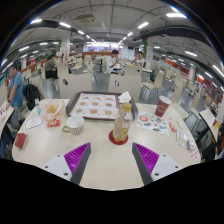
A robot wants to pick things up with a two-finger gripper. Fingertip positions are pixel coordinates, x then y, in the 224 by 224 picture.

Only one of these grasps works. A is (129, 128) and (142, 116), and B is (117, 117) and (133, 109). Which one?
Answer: B

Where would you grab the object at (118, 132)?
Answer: [[114, 113], [132, 110]]

